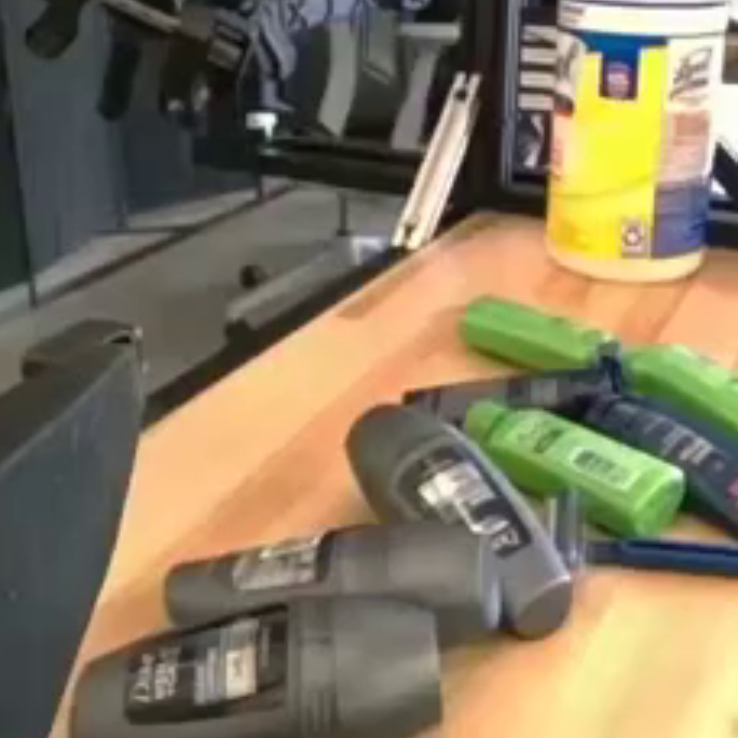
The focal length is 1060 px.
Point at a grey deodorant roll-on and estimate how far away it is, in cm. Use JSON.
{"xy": [425, 564], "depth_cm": 34.0}
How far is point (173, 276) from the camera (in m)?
3.00
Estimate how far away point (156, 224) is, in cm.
329.9
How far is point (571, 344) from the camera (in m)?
0.55
